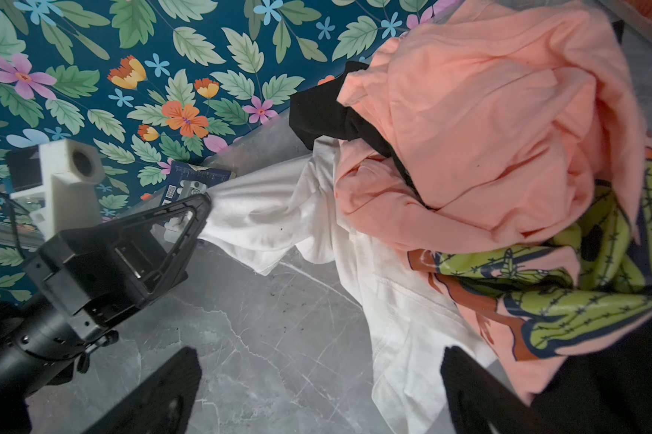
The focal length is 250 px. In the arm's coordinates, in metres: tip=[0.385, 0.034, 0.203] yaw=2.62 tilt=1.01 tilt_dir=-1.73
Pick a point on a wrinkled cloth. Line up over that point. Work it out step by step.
Wrinkled cloth: pixel (282, 209)
Going straight down, the gripper lands at: (406, 349)
Offset right in the picture ≈ -0.092 m
Offset up in the picture ≈ 0.125 m
Picture right, in the arm's axes = (cos(yaw), sin(yaw)) = (cos(2.62), sin(2.62)) = (-0.867, 0.498)
Picture up, in the arm's axes = (-sin(yaw), cos(yaw)) = (-0.498, -0.867)
Move = offset right · picture right + offset up · picture up = -0.092 · (-0.867, 0.498) + 0.125 · (-0.498, -0.867) = (0.018, -0.154) m
New position = tip + move = (0.385, 0.034) + (0.018, -0.154) = (0.403, -0.120) m
Length of the move = √(0.018² + (-0.154)²) = 0.155 m
Lined up to begin with (within 0.02 m)? 0.155 ≥ 0.02, so no
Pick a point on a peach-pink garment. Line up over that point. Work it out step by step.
Peach-pink garment: pixel (486, 127)
Going straight down, the gripper lands at: (406, 349)
Offset right in the picture ≈ 0.091 m
Offset up in the picture ≈ 0.130 m
Picture right, in the arm's axes = (cos(yaw), sin(yaw)) = (cos(2.62), sin(2.62)) = (-0.867, 0.498)
Picture up, in the arm's axes = (-sin(yaw), cos(yaw)) = (-0.498, -0.867)
Move = offset right · picture right + offset up · picture up = 0.091 · (-0.867, 0.498) + 0.130 · (-0.498, -0.867) = (-0.144, -0.067) m
New position = tip + move = (0.385, 0.034) + (-0.144, -0.067) = (0.241, -0.033) m
Length of the move = √((-0.144)² + (-0.067)²) = 0.159 m
Lined up to begin with (within 0.02 m)? 0.159 ≥ 0.02, so no
